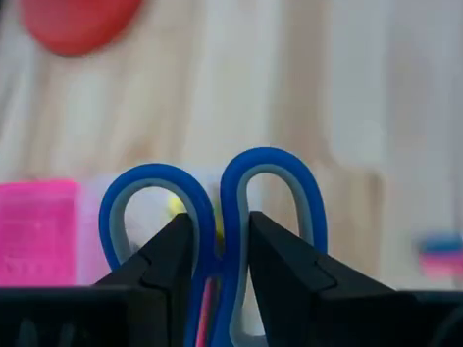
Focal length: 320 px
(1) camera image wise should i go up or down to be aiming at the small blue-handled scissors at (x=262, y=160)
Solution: up
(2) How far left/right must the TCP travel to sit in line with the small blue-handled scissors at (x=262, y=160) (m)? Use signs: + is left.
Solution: -0.012
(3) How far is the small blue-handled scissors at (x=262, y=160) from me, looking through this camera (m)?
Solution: 0.103
